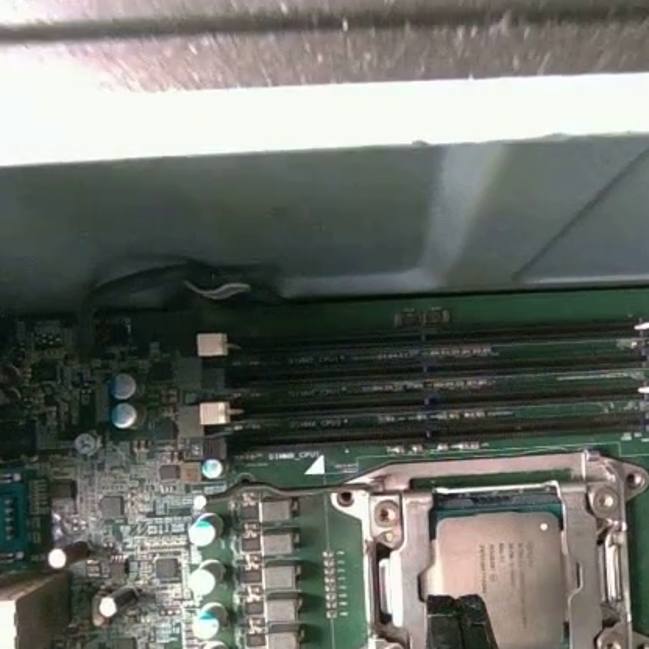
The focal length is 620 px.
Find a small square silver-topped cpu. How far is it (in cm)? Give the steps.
Pixel: (503, 559)
Endpoints: (425, 583), (563, 583)
Apparent size = 563 − 425 = 138 px
Physical size ≈ 4.3 cm
Distance from the camera = focal length × physical size / apparent size = 620 × 4.3 / 138 = 19.3 cm
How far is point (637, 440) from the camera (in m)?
0.202
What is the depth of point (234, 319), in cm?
20.0
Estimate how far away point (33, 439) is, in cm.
19.7
